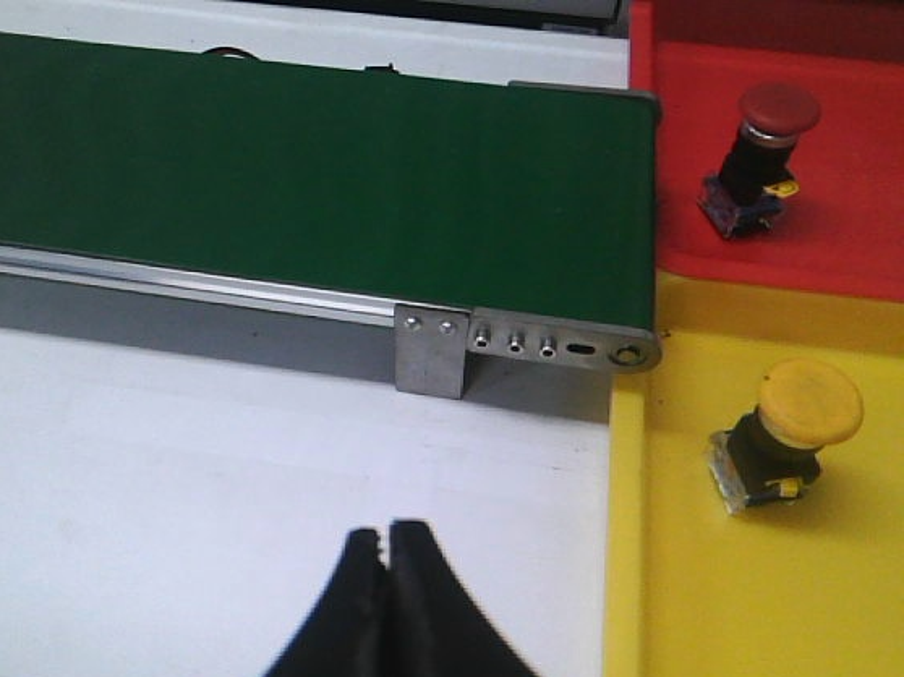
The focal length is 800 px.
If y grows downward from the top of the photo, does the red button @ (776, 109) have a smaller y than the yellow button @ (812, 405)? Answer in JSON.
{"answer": "yes"}
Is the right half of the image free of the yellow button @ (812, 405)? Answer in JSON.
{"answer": "no"}
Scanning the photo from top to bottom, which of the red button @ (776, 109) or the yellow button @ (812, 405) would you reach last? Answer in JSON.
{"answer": "the yellow button"}
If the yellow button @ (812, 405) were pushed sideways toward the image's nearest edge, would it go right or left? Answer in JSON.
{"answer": "right"}
